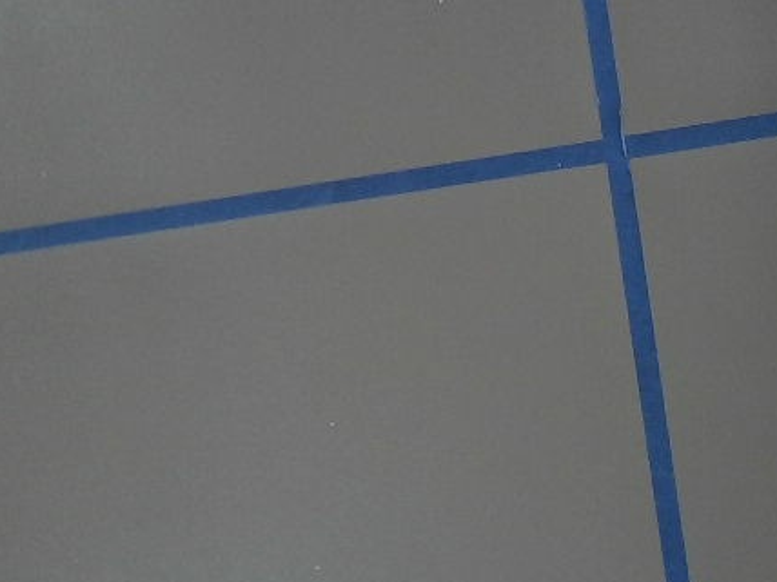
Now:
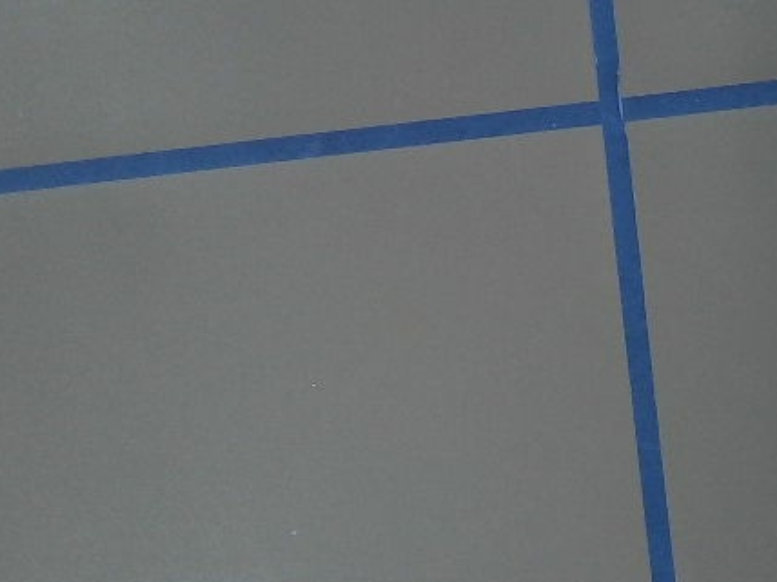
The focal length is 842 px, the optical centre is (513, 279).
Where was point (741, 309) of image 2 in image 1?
[750, 338]
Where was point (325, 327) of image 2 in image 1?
[343, 369]
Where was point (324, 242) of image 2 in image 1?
[338, 286]
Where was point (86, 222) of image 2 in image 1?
[109, 275]
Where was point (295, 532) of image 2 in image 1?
[320, 569]
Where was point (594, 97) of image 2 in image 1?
[598, 136]
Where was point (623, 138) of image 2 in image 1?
[628, 175]
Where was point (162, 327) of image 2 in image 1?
[185, 374]
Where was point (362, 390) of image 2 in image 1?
[380, 430]
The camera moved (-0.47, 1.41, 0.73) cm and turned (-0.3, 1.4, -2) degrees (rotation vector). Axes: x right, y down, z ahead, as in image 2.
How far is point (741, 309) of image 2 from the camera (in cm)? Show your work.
Match in image 1: (750, 338)
Lens distortion: small
Without the rotation = (750, 338) rotated by (0.3, -1.4, 2) degrees = (726, 341)
Parallax in y = 341 - 309 = 32 px
Pixels from centre = 341 - 279 = 62 px
Depth = (focal length * move down - pixels from centre * move ahead) / parallax = (842 * 1.41 - 62 * 0.73) / 32 = (1187.22 - 45.26) / 32 = 1141.96 / 32 = 35.7 cm
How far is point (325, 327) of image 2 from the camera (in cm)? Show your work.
Match in image 1: (343, 369)
Lens distortion: small
Without the rotation = (343, 369) rotated by (0.3, -1.4, 2) degrees = (319, 359)
Parallax in y = 359 - 327 = 32 px
Pixels from centre = 359 - 279 = 80 px
Depth = (focal length * move down - pixels from centre * move ahead) / parallax = (842 * 1.41 - 80 * 0.73) / 32 = (1187.22 - 58.4) / 32 = 1128.82 / 32 = 35.3 cm
